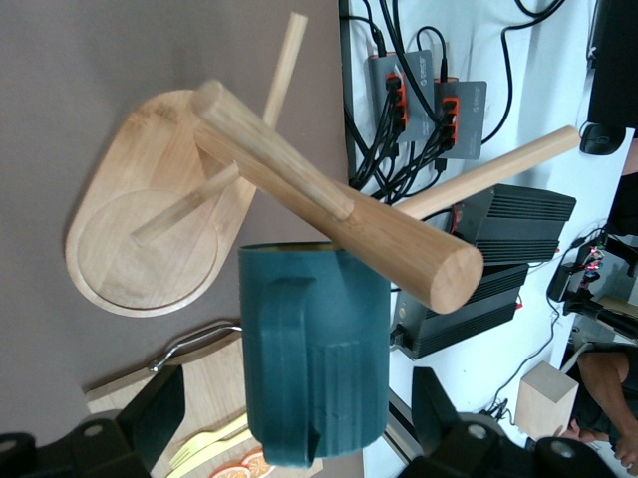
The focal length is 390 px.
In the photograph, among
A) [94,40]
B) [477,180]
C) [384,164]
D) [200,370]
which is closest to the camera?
[477,180]

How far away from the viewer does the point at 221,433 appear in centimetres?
46.7

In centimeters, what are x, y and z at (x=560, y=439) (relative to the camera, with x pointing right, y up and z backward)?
(6.2, -5.1, -9.9)

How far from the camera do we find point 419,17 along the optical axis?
0.421 metres

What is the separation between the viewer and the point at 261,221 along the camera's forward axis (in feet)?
1.350

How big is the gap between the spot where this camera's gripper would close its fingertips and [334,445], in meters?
0.029

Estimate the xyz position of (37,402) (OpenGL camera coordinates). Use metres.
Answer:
(-0.268, -0.151, -0.361)

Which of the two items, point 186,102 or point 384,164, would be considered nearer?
point 186,102

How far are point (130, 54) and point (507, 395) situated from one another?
1.074 m

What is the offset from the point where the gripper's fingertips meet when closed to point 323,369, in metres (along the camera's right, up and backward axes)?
(0.011, 0.011, 0.007)

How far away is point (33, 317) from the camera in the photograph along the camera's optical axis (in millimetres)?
331

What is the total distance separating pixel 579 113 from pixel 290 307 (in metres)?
0.739

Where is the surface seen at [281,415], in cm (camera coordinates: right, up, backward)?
(-1.6, -7.0, -15.5)

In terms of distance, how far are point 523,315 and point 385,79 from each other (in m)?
0.677

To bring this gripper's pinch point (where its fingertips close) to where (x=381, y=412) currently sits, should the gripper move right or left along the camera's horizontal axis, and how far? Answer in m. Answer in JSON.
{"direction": "right", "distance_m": 0.038}

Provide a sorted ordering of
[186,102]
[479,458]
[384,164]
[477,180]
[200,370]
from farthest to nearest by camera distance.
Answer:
[384,164] → [200,370] → [186,102] → [477,180] → [479,458]

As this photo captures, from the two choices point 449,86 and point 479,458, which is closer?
point 479,458

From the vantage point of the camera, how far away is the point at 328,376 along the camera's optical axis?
15.8 centimetres

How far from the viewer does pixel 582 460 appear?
92mm

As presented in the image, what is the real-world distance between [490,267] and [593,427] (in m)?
1.586

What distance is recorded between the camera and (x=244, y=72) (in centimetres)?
34.5

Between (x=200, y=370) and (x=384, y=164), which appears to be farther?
(x=384, y=164)

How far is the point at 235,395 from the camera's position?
46.6cm

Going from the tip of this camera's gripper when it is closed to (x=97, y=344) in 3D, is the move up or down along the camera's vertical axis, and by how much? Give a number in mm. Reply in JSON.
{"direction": "down", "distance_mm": 35}

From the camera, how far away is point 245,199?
0.382 meters

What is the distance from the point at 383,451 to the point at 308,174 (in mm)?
757

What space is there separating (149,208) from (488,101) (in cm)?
45.9
